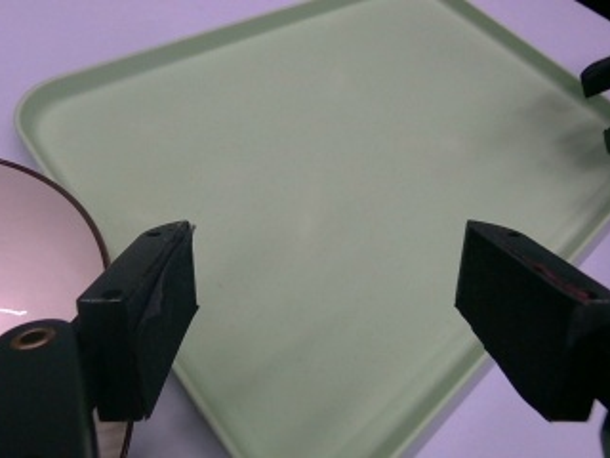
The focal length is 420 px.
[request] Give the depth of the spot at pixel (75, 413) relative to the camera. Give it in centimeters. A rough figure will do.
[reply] 5 cm
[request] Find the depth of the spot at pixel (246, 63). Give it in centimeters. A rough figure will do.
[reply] 29 cm
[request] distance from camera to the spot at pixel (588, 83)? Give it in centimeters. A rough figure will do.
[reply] 30 cm
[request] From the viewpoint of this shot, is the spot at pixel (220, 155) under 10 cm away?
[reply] no
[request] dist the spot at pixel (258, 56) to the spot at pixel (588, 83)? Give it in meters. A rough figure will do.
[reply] 0.23 m
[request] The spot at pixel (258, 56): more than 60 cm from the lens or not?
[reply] no
